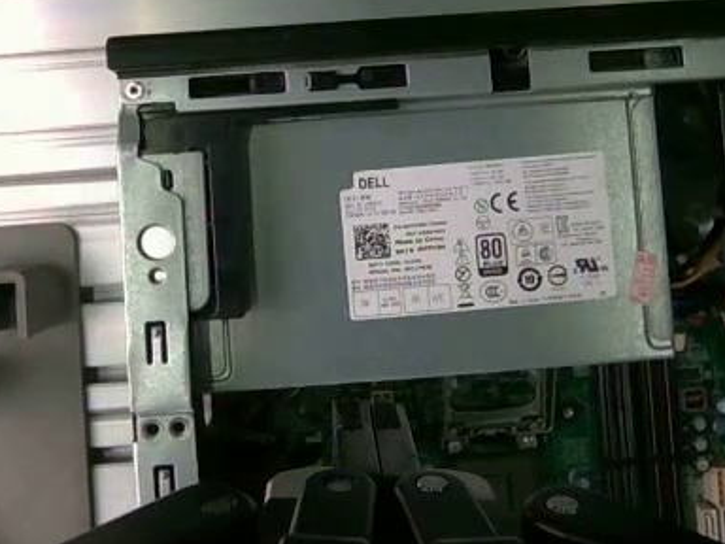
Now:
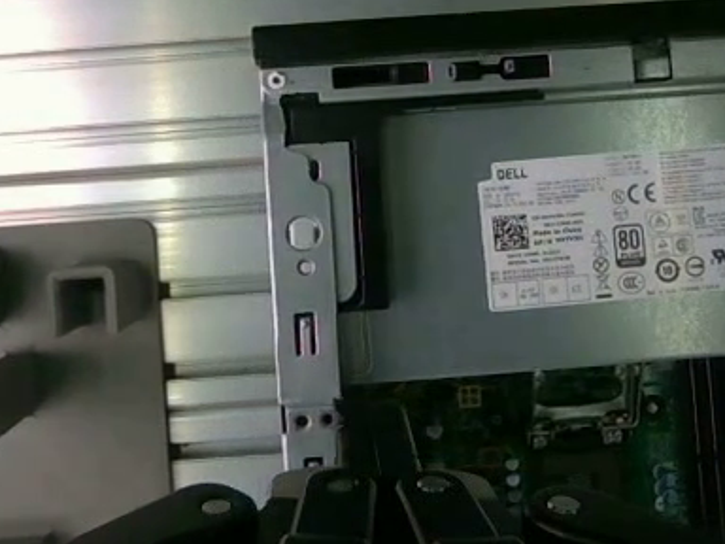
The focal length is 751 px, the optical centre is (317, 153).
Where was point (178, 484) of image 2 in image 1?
[99, 488]
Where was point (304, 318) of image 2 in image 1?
[156, 327]
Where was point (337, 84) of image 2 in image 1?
[193, 93]
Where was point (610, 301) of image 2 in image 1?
[472, 310]
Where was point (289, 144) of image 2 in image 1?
[142, 154]
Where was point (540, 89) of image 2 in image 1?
[397, 99]
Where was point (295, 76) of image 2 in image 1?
[152, 86]
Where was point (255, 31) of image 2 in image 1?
[111, 41]
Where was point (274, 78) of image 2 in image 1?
[132, 88]
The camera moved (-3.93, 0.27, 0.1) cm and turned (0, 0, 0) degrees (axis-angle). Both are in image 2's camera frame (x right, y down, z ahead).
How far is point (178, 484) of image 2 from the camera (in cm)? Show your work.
Match in image 1: (99, 488)
Lens distortion: small
With the camera's turn undone = (99, 488) rotated by (0, 0, 0) degrees = (99, 488)
Shift in x = 99 - 178 = -79 px
Pixels from centre = 99 - 317 = -218 px
Depth = (focal length * move right - pixels from centre * move ahead) / shift = (751 * (-3.93) - (-218) * 0.1) / (-79) = (-2951.43 - (-21.8)) / (-79) = -2929.63 / (-79) = 37.1 cm
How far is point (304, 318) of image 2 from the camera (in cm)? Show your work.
Match in image 1: (156, 327)
Lens distortion: small
With the camera's turn undone = (156, 327) rotated by (0, 0, 0) degrees = (156, 327)
Shift in x = 156 - 304 = -148 px
Pixels from centre = 156 - 317 = -161 px
Depth = (focal length * move right - pixels from centre * move ahead) / shift = (751 * (-3.93) - (-161) * 0.1) / (-148) = (-2951.43 - (-16.1)) / (-148) = -2935.33 / (-148) = 19.8 cm
